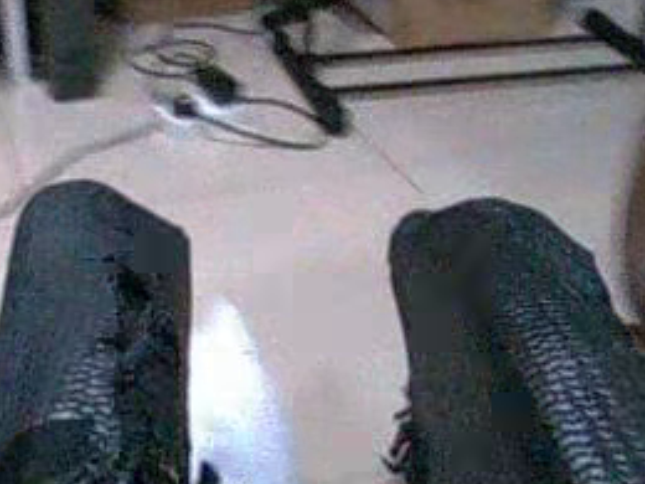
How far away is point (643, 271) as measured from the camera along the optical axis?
0.603 m

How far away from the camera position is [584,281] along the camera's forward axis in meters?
0.081

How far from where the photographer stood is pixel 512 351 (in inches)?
2.91

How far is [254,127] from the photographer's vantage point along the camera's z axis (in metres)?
1.560

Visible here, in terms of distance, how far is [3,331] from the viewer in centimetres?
7.3

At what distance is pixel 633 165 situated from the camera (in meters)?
0.606

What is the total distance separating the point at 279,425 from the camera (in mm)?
568

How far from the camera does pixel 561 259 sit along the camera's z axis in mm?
84

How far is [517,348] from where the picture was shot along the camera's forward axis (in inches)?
2.89
